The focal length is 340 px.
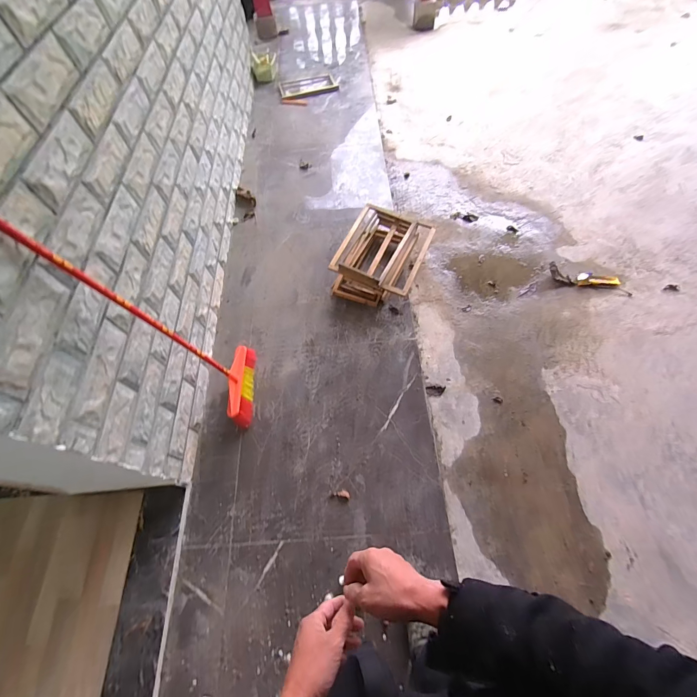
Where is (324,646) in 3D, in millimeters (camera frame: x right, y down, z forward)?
(-30, 373, 424)

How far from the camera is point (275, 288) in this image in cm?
179.9

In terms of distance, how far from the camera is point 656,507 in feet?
4.23

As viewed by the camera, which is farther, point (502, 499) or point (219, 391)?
point (219, 391)

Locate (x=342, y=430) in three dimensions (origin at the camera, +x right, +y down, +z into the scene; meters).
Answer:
(-0.024, 0.341, 1.415)

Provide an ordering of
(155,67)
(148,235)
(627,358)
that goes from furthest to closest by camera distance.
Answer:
(627,358) > (155,67) > (148,235)

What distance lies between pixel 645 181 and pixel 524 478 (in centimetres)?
193.7

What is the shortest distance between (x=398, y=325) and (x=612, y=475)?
105.2 cm

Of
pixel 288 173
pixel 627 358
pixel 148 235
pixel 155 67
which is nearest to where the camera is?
pixel 148 235

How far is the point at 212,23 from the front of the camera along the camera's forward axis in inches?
81.29

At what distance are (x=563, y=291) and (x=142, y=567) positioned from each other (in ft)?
7.17

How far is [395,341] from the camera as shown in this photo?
5.234 ft

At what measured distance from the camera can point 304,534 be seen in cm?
124.7

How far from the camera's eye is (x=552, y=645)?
0.31 metres

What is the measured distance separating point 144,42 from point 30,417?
144.9cm

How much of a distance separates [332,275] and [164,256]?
803 millimetres

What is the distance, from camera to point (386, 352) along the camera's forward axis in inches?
61.88

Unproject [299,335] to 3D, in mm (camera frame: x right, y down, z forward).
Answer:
(-241, -62, 1653)

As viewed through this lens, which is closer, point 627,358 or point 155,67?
point 155,67

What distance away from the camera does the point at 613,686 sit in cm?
27.4

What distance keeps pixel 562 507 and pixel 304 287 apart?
4.893 feet

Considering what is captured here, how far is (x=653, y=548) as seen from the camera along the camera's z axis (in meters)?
1.24

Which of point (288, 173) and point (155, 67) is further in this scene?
point (288, 173)
